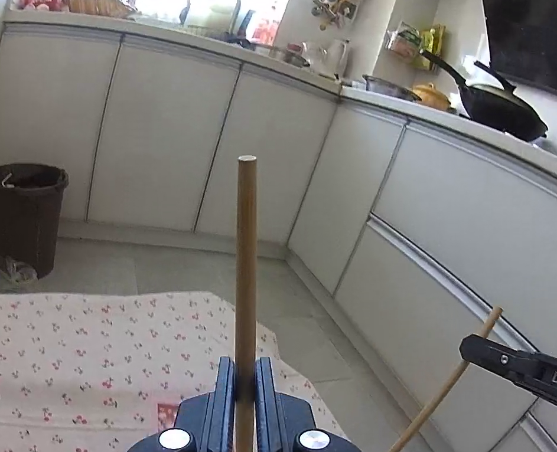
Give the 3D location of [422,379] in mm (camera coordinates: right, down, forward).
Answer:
(388, 389, 849)

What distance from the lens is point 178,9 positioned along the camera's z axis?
4.830 feet

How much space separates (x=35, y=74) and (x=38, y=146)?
0.798ft

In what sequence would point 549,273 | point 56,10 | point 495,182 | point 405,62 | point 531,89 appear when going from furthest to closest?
point 405,62 → point 531,89 → point 56,10 → point 495,182 → point 549,273

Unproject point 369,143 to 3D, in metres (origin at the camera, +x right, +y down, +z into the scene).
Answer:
(0.304, -0.282, 1.178)

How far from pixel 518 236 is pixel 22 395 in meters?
0.94

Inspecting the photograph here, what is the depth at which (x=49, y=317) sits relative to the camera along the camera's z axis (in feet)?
1.49

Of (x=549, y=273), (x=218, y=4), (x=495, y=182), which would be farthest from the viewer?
(x=218, y=4)

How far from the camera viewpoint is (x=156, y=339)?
50.5cm

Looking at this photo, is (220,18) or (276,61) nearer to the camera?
(276,61)

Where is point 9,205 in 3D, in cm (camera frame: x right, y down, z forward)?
(-69.7, -8.2, 76.9)

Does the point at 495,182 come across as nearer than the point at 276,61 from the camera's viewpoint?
Yes

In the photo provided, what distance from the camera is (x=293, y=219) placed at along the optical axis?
59.53 inches

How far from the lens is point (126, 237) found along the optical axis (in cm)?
125.7

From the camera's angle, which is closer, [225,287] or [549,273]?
[549,273]

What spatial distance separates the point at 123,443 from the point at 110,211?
1003 millimetres

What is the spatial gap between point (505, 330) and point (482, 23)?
1427 millimetres

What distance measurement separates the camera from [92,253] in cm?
115.0

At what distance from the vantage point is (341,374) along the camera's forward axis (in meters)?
1.00

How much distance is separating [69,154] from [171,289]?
0.57m

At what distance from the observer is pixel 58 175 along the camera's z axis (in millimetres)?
962

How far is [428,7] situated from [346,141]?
3.468ft

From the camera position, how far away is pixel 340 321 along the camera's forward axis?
4.052 ft
